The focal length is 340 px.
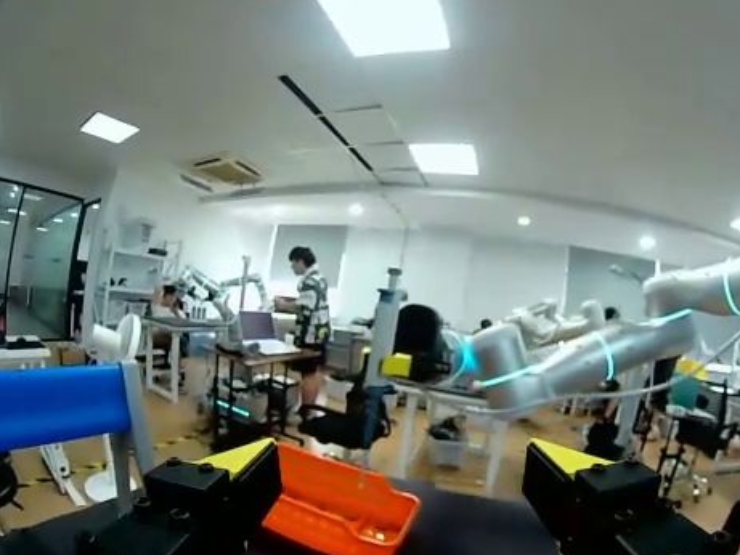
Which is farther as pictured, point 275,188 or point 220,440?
point 275,188

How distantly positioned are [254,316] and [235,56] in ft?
6.08

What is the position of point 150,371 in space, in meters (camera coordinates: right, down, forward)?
(-2.313, 0.883, 2.911)

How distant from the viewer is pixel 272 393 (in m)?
2.62

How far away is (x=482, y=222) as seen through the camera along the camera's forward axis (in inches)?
179.90

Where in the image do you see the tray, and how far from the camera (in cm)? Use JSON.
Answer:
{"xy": [347, 510], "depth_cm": 48.5}

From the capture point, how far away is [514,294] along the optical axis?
15.743 feet

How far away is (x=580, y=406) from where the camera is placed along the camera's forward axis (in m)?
3.87

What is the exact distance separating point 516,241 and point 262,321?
4021 millimetres

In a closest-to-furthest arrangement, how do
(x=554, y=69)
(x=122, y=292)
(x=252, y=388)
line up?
(x=554, y=69) → (x=252, y=388) → (x=122, y=292)

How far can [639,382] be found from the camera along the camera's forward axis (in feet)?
5.53

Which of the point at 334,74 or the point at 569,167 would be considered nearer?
the point at 334,74

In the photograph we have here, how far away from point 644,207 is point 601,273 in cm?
181.6

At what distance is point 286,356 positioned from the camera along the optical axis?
2.17 m

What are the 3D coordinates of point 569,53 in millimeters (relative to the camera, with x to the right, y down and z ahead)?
(1041, -1300, 1349)

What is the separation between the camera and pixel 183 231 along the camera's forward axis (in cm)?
475.9

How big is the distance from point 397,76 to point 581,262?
4.15 metres

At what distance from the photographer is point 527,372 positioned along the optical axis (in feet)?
1.75
